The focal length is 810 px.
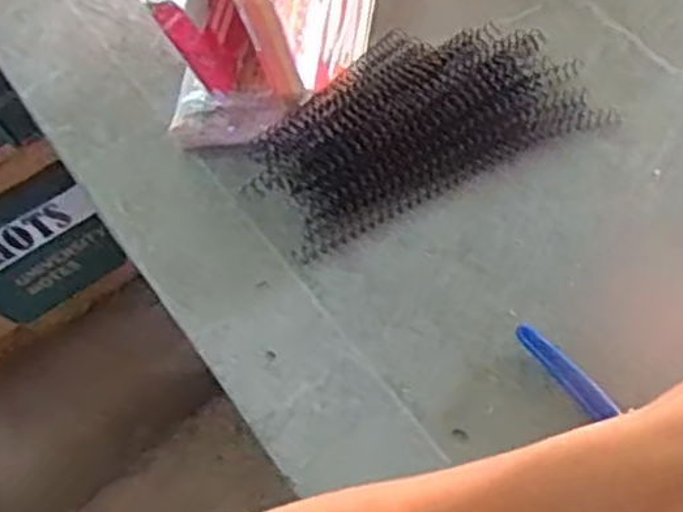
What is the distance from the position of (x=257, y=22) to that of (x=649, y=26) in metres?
0.268

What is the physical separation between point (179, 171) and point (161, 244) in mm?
54

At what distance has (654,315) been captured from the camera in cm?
42.4

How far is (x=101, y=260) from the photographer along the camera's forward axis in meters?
1.541

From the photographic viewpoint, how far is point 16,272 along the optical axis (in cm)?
145.7

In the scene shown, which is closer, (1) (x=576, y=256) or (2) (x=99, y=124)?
(1) (x=576, y=256)

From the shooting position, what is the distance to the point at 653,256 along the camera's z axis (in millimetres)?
443

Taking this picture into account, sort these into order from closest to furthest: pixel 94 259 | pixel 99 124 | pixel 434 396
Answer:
pixel 434 396 → pixel 99 124 → pixel 94 259

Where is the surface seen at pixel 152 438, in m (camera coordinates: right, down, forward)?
(-0.297, 0.298, 1.505)

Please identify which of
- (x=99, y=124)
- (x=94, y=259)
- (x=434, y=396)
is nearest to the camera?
(x=434, y=396)

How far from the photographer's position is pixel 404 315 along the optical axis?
477 mm

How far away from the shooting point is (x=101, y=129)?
2.036 ft

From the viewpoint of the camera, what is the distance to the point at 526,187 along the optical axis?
494 millimetres

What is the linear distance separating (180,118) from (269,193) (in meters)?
0.101

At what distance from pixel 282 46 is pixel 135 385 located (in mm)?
1157

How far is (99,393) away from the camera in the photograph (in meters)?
1.627

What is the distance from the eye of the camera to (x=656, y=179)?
1.540 feet

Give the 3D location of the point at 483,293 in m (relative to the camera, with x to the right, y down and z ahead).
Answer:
(0.083, 0.021, 0.468)

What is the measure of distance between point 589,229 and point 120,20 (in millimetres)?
427

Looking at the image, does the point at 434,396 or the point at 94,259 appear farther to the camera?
the point at 94,259

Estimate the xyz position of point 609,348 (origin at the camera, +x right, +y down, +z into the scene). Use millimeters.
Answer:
(145, 51, 426)

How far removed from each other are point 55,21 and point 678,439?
0.626m
